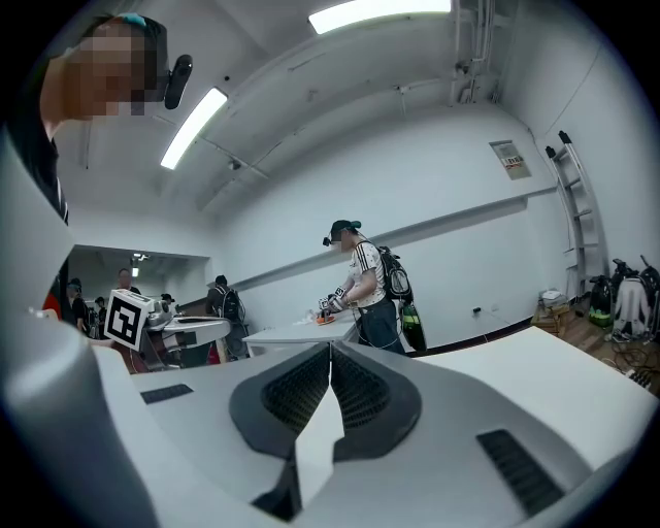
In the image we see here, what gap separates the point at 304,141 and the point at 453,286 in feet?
8.959

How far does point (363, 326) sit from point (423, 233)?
4.062 ft

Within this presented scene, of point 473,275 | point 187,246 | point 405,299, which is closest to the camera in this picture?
point 405,299

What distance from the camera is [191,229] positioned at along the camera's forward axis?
2356 mm

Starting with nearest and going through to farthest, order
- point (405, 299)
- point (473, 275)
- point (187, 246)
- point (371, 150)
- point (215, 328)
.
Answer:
point (215, 328) → point (405, 299) → point (473, 275) → point (371, 150) → point (187, 246)

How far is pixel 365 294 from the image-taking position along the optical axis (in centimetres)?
102.2

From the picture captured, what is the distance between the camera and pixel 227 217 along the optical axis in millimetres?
2808

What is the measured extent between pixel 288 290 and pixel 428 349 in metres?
2.032

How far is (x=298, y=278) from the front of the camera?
2178mm

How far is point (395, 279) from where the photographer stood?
40.32 inches

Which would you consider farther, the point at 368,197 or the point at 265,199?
the point at 265,199

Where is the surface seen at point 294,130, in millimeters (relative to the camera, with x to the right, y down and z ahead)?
(-485, -1744, 1643)

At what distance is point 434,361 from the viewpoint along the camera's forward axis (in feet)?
1.182

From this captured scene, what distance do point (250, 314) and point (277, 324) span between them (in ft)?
2.183

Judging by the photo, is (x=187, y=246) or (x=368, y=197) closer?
(x=368, y=197)

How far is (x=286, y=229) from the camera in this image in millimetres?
2215

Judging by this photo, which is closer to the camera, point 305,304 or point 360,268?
point 360,268

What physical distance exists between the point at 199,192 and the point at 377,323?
3.589 metres

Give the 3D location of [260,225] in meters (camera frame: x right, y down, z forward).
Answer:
(-1.182, -0.640, 2.420)

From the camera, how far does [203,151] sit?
5.243 feet

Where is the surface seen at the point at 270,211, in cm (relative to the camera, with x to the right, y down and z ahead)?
(-97.6, -83.3, 234.0)

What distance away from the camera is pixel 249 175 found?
2.281 meters

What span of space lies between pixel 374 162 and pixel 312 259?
4.928 feet
